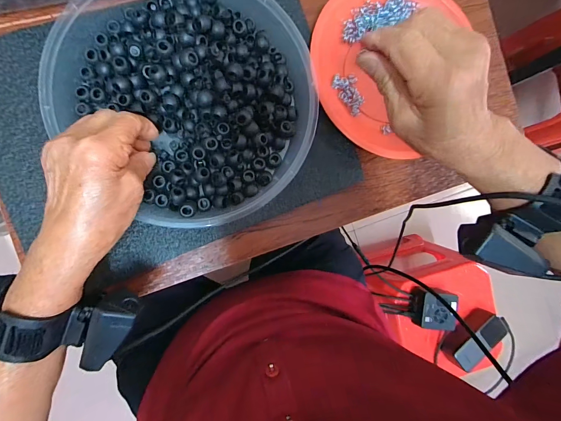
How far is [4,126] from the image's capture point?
27.2 centimetres

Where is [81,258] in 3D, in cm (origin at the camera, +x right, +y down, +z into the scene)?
(-13.6, 3.3, 20.3)

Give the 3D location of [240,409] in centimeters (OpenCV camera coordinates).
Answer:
(-3.2, 15.9, 23.7)

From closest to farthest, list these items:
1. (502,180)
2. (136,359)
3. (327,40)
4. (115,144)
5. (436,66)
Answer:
1. (436,66)
2. (115,144)
3. (502,180)
4. (327,40)
5. (136,359)

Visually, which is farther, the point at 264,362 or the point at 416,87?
the point at 264,362

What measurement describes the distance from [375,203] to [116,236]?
267mm

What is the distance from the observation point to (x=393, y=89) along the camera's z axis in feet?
0.715

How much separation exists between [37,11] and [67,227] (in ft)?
0.783

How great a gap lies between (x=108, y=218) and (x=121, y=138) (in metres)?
0.057

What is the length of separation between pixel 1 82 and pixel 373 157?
0.375 metres

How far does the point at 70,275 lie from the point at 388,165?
1.053 ft

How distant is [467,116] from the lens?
0.202 m

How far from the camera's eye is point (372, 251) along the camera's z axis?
84.9 centimetres

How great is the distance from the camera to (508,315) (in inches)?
25.14

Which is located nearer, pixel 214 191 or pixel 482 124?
pixel 482 124

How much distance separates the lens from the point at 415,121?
8.27 inches

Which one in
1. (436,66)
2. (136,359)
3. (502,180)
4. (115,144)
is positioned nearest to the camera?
(436,66)

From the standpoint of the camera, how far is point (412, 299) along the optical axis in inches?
24.23

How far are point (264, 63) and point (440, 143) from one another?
181mm

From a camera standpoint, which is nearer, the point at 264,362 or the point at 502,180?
the point at 502,180

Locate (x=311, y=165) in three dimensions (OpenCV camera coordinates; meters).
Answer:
(0.033, -0.049, 0.319)

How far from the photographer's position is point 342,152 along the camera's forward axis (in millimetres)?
326

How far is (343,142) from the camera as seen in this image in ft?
1.066
